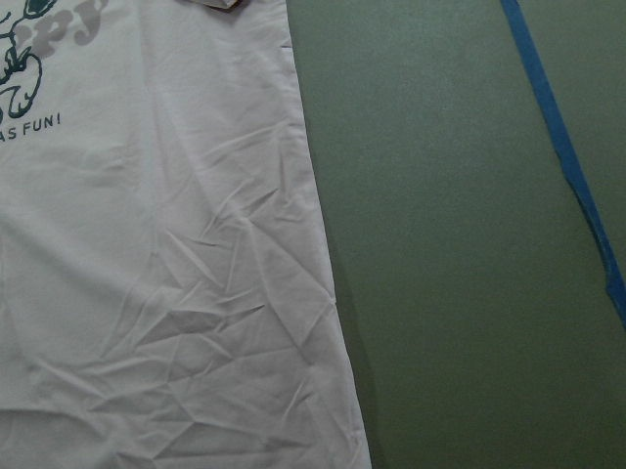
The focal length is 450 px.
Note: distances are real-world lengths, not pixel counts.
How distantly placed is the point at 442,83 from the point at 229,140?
0.144 m

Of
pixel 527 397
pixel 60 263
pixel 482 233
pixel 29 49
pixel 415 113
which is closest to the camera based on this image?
pixel 527 397

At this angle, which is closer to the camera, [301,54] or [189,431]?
[189,431]

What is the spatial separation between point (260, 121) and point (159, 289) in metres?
0.129

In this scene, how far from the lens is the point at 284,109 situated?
0.305 meters

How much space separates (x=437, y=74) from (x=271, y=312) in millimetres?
182

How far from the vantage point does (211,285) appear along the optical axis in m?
0.282

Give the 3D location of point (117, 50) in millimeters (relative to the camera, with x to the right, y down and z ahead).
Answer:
(-151, -141, 348)

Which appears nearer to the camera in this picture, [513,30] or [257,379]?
[257,379]

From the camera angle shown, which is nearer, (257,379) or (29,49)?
(257,379)

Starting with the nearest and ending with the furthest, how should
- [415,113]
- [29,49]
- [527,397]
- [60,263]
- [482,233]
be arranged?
[527,397], [482,233], [415,113], [60,263], [29,49]

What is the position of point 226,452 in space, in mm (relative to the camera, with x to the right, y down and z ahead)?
(-49, 124, 254)

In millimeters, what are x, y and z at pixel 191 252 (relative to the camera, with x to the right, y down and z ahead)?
(-79, 13, 291)

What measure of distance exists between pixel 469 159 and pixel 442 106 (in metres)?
0.040

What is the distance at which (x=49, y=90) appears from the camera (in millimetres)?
351

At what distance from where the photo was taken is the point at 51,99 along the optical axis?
0.348 meters

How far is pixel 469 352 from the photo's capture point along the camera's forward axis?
242mm

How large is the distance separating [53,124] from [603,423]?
0.401 metres

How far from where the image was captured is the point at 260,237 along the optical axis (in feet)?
0.931

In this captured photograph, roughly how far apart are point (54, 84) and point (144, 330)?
21.3 centimetres

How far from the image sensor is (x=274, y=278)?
274 millimetres

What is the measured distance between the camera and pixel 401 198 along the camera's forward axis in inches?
10.73

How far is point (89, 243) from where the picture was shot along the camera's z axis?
307 millimetres
